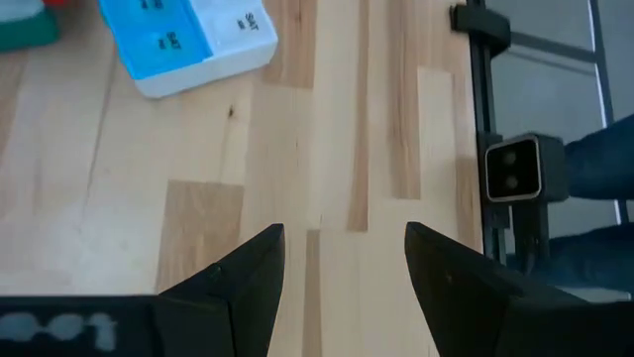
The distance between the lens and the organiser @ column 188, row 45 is 18.4 cm.
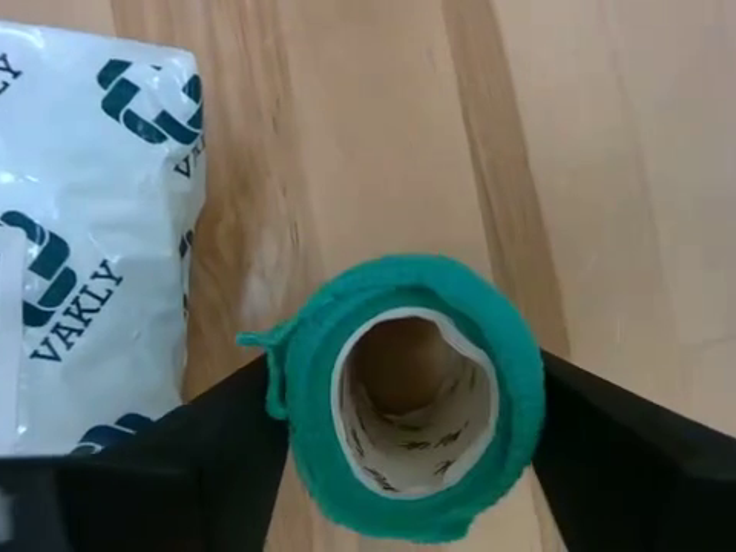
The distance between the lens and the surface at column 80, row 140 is 9.7 cm.
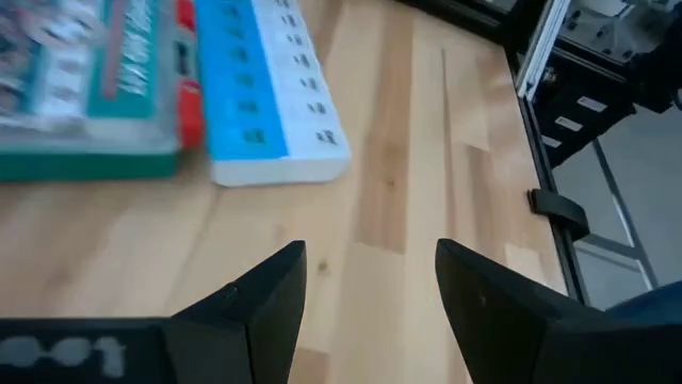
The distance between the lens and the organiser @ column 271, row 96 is 24.3 cm.
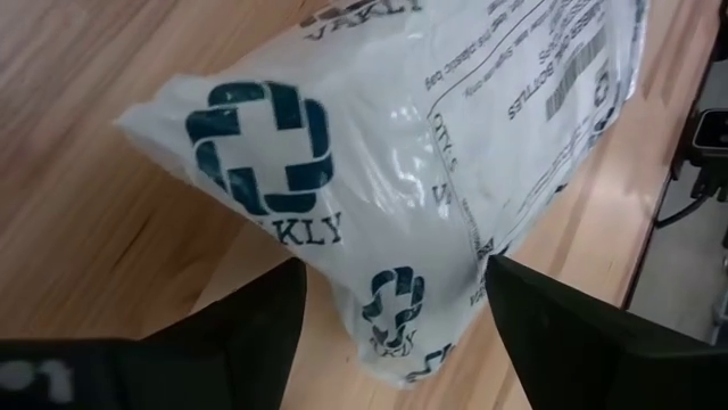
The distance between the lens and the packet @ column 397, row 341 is 9.0 cm.
